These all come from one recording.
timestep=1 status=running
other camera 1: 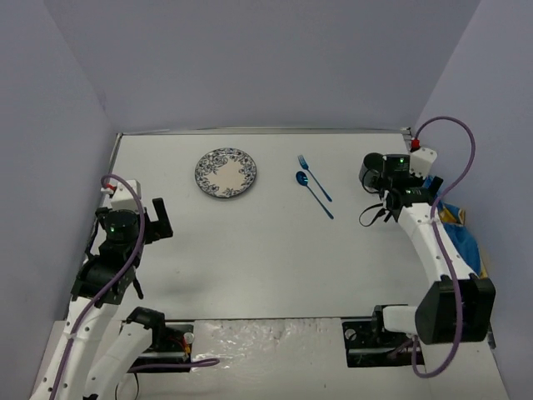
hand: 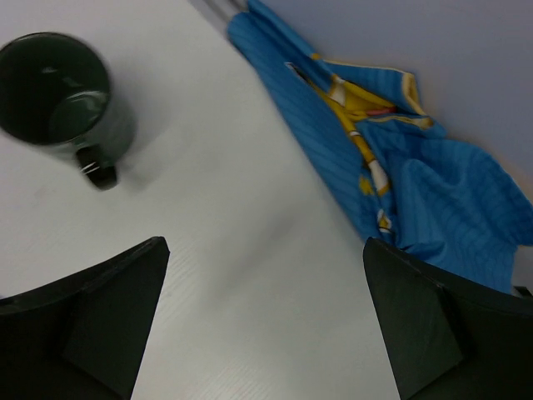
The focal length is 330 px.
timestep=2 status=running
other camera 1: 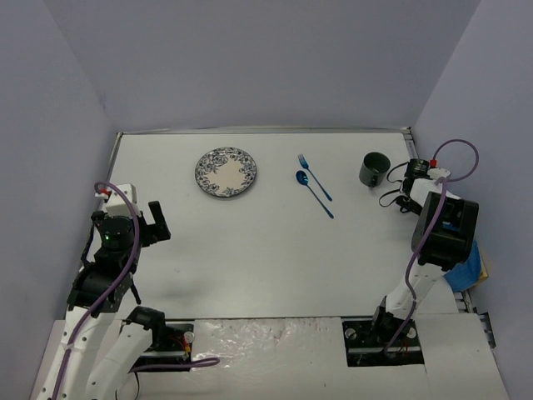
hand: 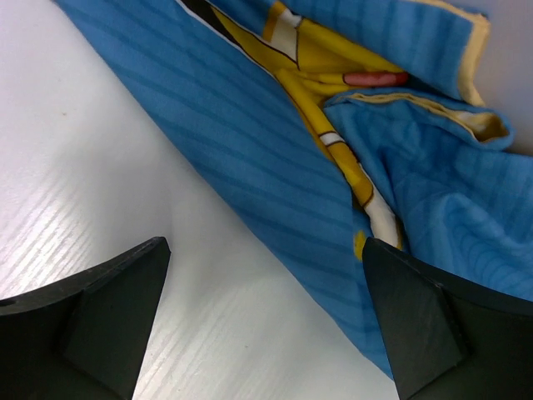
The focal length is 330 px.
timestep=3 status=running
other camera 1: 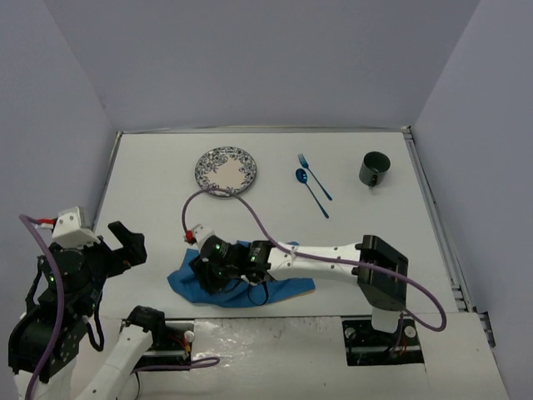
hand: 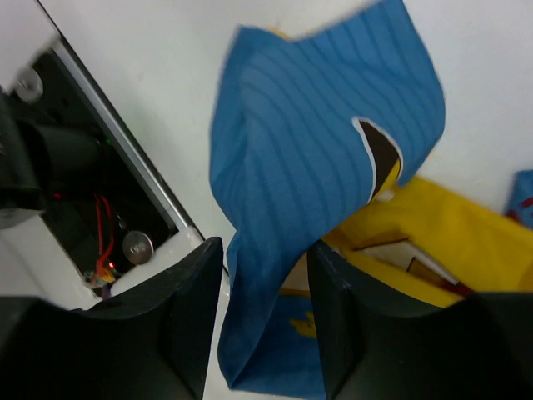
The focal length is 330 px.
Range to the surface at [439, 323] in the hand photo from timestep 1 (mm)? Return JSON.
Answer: {"answer_mm": 83}
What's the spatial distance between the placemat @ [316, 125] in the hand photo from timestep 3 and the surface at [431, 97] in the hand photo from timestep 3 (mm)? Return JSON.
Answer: {"answer_mm": 93}
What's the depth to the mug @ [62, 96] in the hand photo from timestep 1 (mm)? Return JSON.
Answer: {"answer_mm": 308}
